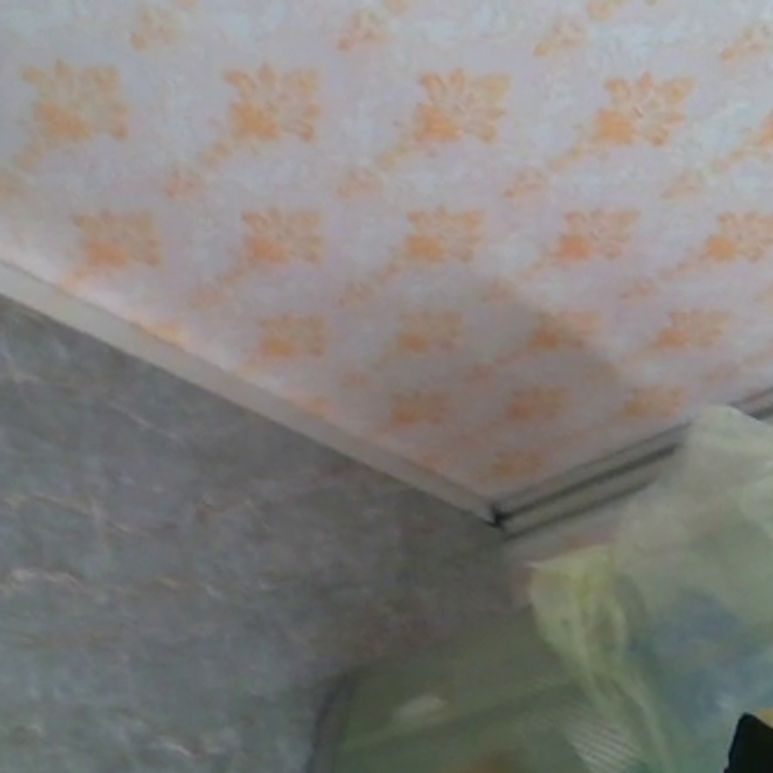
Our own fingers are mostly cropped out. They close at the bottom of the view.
Question: Fingertips to the thin crinkled liner at pixel (739, 493), what's the distance in cm? Answer in JSON.
Answer: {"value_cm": 36.9}

